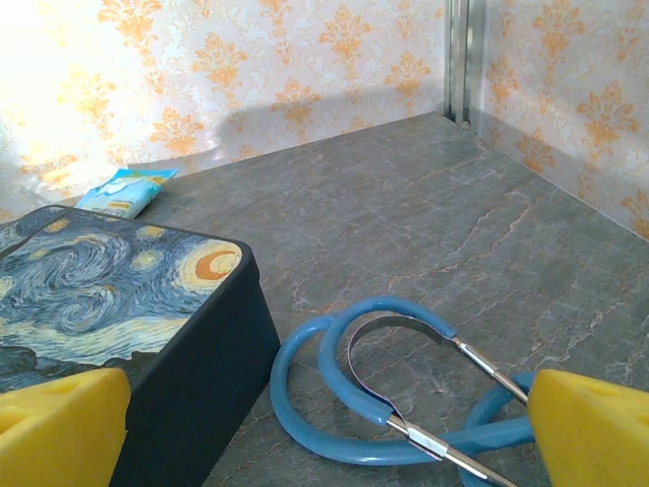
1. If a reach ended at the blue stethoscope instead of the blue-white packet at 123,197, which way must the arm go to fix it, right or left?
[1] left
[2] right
[1] left
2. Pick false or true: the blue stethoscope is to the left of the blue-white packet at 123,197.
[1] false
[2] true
[1] false
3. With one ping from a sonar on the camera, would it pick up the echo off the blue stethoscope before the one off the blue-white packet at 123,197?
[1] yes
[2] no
[1] yes
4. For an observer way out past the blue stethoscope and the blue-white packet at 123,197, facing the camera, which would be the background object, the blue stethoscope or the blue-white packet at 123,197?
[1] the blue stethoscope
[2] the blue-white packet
[1] the blue stethoscope
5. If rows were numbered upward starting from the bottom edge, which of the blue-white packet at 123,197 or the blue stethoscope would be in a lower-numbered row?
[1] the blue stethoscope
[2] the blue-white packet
[1] the blue stethoscope
